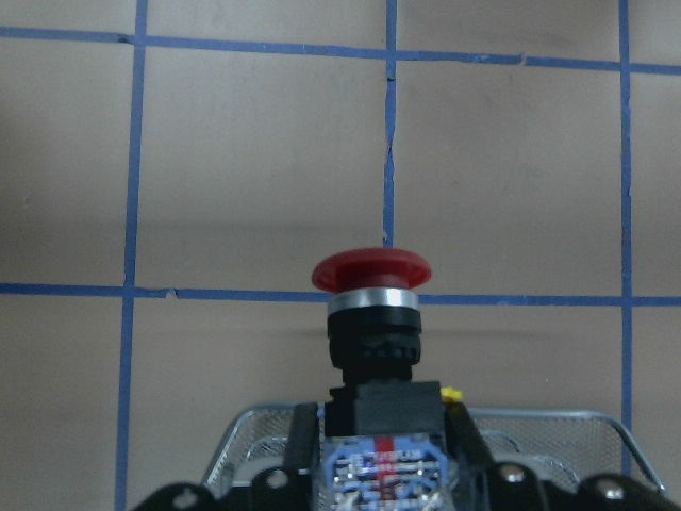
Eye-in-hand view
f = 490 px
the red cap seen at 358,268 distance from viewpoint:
167 millimetres.
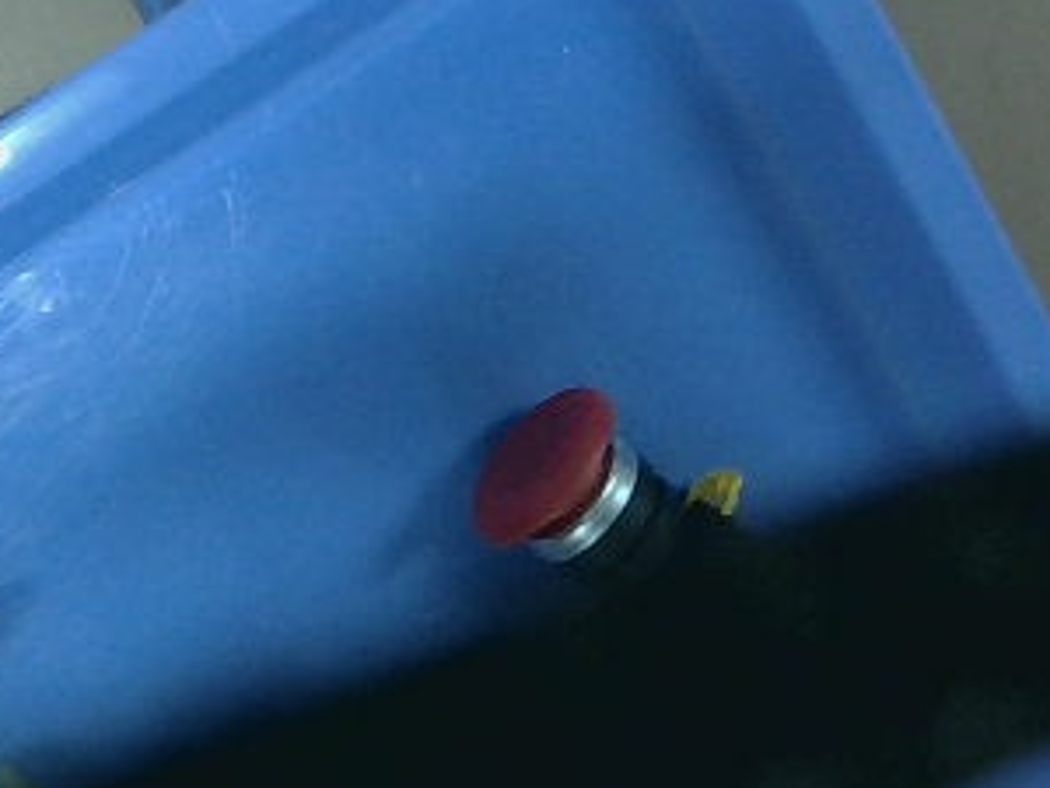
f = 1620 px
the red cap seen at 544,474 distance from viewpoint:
329 millimetres.
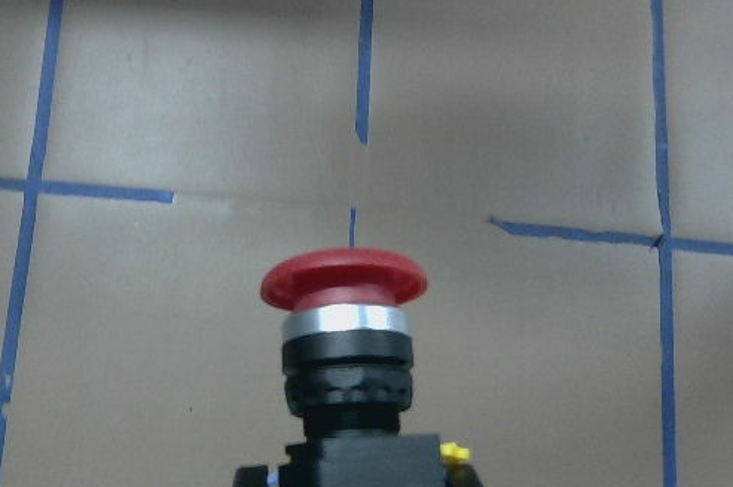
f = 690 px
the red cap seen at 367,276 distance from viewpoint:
168 millimetres.
